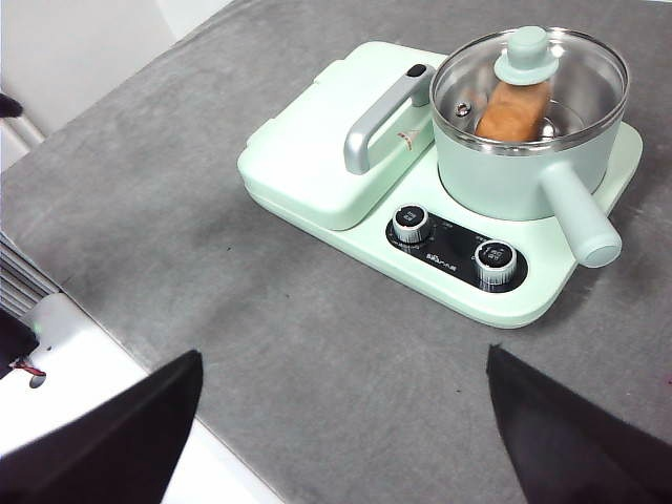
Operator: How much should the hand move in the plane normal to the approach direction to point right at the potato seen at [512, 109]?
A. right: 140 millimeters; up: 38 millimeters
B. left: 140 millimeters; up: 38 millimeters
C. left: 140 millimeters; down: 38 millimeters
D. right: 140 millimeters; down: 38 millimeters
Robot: A.
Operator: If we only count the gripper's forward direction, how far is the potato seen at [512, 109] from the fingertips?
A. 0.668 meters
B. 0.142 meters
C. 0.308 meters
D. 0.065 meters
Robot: C.
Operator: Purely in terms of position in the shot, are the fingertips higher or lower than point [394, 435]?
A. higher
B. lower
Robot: A.
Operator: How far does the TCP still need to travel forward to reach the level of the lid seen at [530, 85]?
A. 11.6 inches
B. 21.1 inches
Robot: A.
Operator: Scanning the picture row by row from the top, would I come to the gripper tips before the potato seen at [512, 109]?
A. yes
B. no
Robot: B.
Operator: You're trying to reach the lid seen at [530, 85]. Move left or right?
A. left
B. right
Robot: B.
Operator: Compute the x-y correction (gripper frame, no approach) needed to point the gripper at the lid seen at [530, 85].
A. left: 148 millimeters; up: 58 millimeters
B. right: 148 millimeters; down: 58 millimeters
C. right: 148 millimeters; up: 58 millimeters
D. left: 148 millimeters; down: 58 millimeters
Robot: C.
